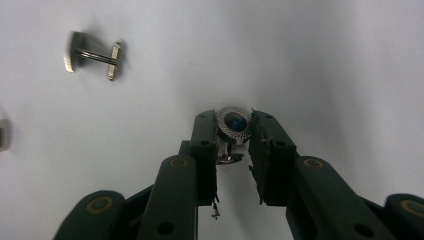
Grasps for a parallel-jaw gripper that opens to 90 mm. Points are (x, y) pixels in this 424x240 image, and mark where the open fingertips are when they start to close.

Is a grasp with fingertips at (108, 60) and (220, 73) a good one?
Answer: No

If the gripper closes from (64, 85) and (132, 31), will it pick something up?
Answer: No

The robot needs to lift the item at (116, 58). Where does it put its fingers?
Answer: [[50, 51], [143, 66]]

